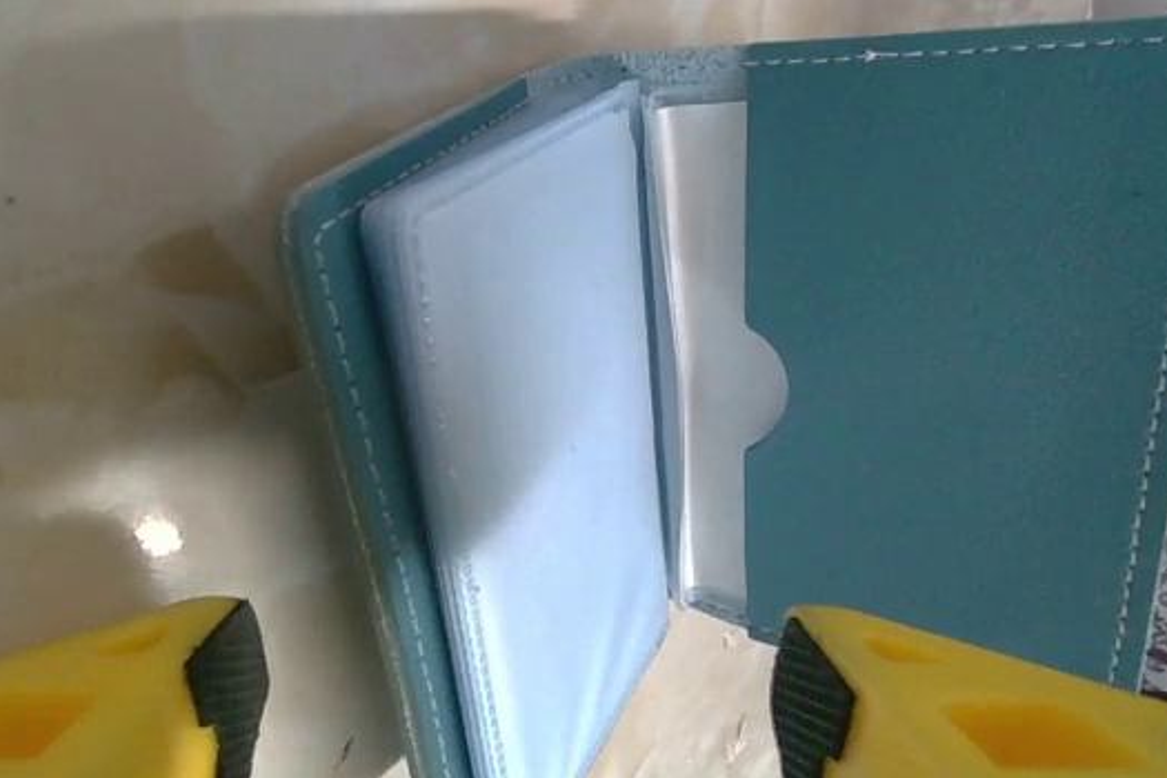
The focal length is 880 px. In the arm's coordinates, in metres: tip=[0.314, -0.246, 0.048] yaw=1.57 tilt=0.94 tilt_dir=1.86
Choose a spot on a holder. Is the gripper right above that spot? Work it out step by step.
Holder: at (972, 318)
Going straight down, the gripper lands at: (432, 606)
Offset right in the picture ≈ 0.061 m
Offset up in the picture ≈ 0.029 m
Picture right, in the arm's axes = (cos(yaw), sin(yaw)) = (cos(1.57), sin(1.57)) = (0.001, 1.000)
Picture up, in the arm's axes = (-sin(yaw), cos(yaw)) = (-1.000, 0.001)
Move = offset right * picture right + offset up * picture up = 0.061 * (0.001, 1.000) + 0.029 * (-1.000, 0.001) = (-0.029, 0.061) m
New position = tip + move = (0.314, -0.246) + (-0.029, 0.061) = (0.285, -0.185) m
Distance to move = sqrt((-0.029)^2 + 0.061^2) = 0.068 m
Lined up (within 0.02 m)? 0.068 >= 0.02, so no
